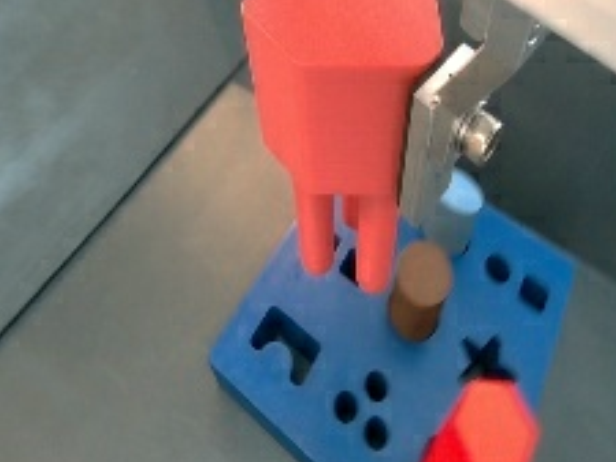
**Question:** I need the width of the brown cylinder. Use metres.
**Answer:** 0.036 m.

